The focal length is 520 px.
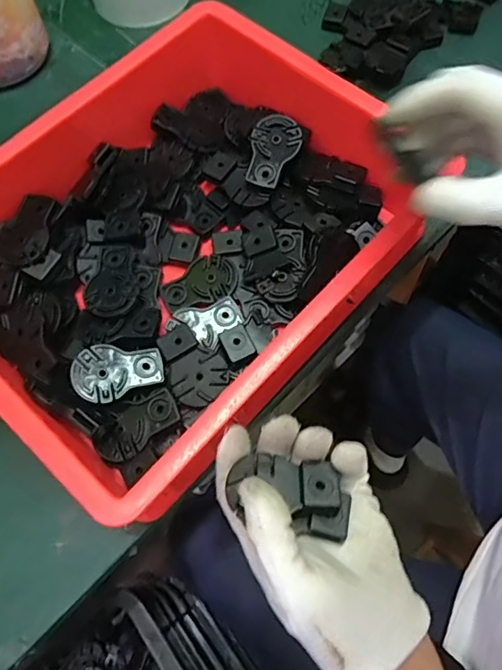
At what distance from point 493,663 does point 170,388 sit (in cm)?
30.4

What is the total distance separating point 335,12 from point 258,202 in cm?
25.4

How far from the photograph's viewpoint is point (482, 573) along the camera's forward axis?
430 millimetres

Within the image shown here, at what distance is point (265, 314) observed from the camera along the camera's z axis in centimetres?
41.0

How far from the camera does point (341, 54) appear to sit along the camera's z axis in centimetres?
50.8

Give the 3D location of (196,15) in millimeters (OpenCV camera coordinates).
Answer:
(-46, -268, 439)

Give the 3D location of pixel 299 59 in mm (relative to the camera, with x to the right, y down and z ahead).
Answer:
(39, -220, 418)

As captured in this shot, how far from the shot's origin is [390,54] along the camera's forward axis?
0.51 m

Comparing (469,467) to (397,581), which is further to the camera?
(469,467)

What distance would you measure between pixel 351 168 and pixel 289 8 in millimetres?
247

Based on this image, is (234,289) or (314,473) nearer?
(314,473)

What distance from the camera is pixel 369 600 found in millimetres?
268

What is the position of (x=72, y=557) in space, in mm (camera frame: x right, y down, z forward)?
(-121, 151, 354)

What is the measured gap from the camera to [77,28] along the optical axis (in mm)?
552

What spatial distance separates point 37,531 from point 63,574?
0.113 ft

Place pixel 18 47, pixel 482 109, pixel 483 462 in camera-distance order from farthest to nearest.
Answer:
pixel 483 462 → pixel 18 47 → pixel 482 109

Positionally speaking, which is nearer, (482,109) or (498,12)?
(482,109)

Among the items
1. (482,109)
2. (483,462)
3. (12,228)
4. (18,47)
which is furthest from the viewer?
(483,462)

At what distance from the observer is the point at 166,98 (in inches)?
18.47

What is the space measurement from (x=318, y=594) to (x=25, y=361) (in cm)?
25.4

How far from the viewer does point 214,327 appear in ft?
1.32

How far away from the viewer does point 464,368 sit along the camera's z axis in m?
0.60

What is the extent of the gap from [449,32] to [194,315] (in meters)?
0.40
